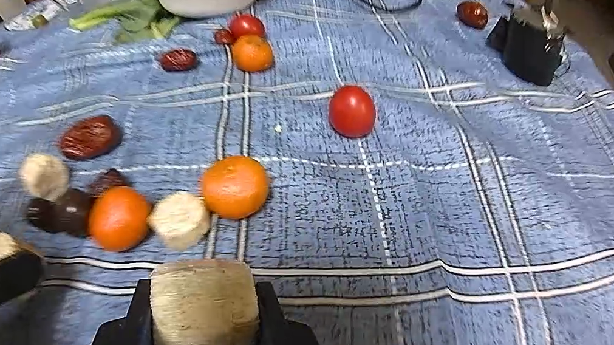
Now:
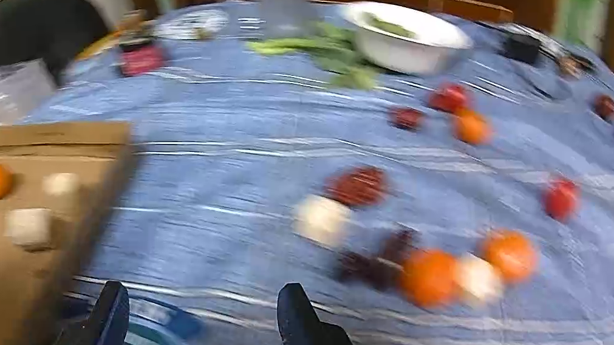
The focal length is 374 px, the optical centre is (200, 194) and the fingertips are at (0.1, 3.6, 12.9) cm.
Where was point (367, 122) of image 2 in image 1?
[139, 73]
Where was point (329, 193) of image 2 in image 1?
[59, 148]
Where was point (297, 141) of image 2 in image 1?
[65, 105]
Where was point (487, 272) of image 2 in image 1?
[186, 205]
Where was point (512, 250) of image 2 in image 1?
[226, 178]
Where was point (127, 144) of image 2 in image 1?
out of view
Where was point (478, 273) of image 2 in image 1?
[170, 208]
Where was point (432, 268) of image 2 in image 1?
[106, 209]
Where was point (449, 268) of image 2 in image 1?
[130, 207]
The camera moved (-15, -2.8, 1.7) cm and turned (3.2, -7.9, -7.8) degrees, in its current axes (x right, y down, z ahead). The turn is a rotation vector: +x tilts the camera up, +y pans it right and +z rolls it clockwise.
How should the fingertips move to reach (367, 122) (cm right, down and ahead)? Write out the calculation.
In image 1: (139, 73)
Lens distortion: too large to triangulate
Depth by eye ≈ 31.4 cm
Right of the camera ≈ 15.3 cm
Down from the camera ≈ -6.5 cm
From the fingertips = (right, down, depth) − fingertips = (15.3, -6.5, 31.4) − (0.1, 3.6, 12.9) = (15.2, -10.1, 18.5) cm
Would closing now pinch that exact spot? no
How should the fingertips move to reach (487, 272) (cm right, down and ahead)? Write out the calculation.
In image 1: (186, 205)
Lens distortion: too large to triangulate
Depth by eye ≈ 16.6 cm
Right of the camera ≈ 16.7 cm
Down from the camera ≈ 4.5 cm
From the fingertips = (right, down, depth) − fingertips = (16.7, 4.5, 16.6) − (0.1, 3.6, 12.9) = (16.6, 0.9, 3.7) cm
Would closing now pinch that exact spot? no
